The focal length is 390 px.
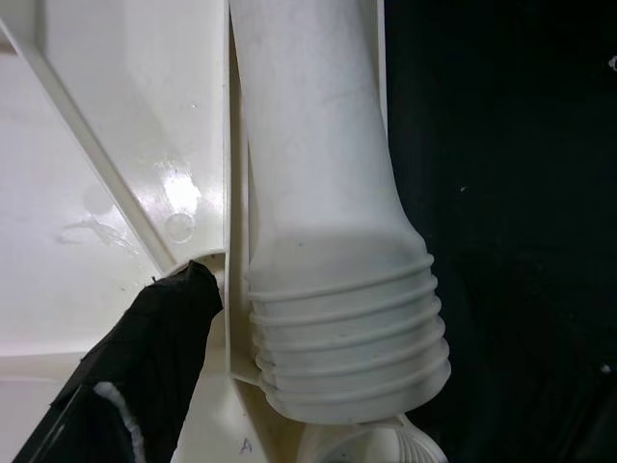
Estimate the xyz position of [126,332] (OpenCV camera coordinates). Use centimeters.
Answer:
(-3.3, 1.7, 6.8)

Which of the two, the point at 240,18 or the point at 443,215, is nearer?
the point at 240,18

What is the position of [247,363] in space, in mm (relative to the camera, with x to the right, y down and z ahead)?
(-18, 36, 108)

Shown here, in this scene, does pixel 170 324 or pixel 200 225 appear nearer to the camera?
pixel 170 324

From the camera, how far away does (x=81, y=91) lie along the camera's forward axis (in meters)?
0.146

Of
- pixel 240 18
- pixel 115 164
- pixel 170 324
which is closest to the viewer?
pixel 170 324

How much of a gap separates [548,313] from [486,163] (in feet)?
0.365

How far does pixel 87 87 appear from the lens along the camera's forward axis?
146 millimetres

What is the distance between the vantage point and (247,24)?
3.83 inches

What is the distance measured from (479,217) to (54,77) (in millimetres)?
176

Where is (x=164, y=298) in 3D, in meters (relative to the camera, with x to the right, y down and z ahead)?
(-0.030, 0.013, 0.078)

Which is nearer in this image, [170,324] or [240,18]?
[170,324]

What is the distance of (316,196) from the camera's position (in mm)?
88

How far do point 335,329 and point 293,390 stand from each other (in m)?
0.016

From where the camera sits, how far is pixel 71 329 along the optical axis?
5.89 inches

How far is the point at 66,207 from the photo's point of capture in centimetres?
14.9

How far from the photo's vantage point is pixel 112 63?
147mm

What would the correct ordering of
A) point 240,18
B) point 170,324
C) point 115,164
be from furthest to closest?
point 115,164
point 240,18
point 170,324

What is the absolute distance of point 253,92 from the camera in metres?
0.098

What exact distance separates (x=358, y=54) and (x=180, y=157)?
84 millimetres

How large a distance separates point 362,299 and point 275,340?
0.069 ft

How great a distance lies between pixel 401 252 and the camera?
0.086 meters
